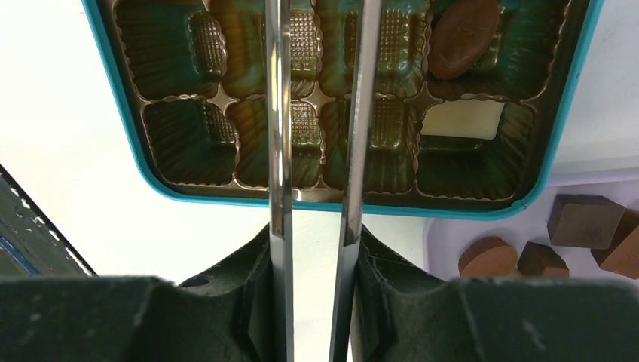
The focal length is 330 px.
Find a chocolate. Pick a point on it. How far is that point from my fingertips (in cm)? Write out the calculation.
Where the fingertips would meet: at (314, 219), depth: about 15.0 cm
Chocolate: at (460, 41), depth: about 13.4 cm
Ahead = object depth - fingertip depth = 13.4 - 15.0 = -1.6 cm
Right of the fingertips: about 6.0 cm
Down from the fingertips: about -7.5 cm
Straight-line distance = sqrt(ahead^2 + right^2 + down^2) = sqrt((-1.6)^2 + 6.0^2 + (-7.5)^2) = 9.7 cm
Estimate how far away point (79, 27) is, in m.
0.19
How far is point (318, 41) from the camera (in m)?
0.15
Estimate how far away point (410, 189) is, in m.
0.15
